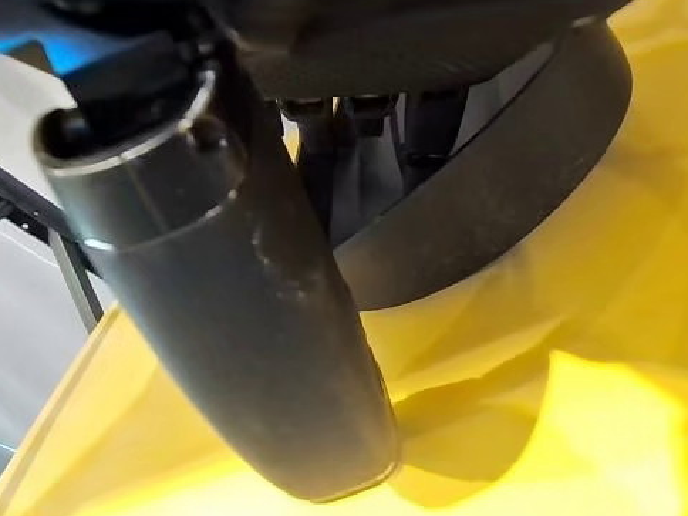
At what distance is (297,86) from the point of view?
0.066 m

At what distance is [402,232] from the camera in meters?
0.127

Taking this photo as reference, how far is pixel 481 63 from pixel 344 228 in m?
0.082

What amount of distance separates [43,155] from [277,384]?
0.047 m

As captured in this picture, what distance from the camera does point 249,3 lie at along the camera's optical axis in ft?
0.157

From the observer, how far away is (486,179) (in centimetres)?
12.4

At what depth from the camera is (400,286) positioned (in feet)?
0.467

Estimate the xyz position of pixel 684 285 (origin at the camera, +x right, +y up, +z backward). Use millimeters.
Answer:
(87, -7, -112)

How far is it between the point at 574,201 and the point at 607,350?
58mm

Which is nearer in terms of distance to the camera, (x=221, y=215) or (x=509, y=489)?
(x=221, y=215)

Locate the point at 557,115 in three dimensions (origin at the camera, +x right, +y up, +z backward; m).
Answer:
(0.061, 0.041, -0.122)

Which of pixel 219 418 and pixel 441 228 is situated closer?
pixel 219 418

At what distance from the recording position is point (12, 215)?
0.567m

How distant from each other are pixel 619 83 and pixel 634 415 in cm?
9.5

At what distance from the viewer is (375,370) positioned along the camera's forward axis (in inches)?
3.43

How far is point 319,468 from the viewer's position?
0.275 feet

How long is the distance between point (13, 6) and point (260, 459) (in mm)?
79

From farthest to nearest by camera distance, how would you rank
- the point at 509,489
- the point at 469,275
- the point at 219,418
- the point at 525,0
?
the point at 469,275, the point at 509,489, the point at 219,418, the point at 525,0

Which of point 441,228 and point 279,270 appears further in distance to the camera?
point 441,228

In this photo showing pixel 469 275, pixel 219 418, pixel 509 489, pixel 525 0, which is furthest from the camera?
pixel 469 275

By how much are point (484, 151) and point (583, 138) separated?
0.101 ft

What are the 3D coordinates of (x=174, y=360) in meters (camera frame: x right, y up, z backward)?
(-0.027, -0.016, -0.069)

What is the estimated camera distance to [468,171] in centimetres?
12.2
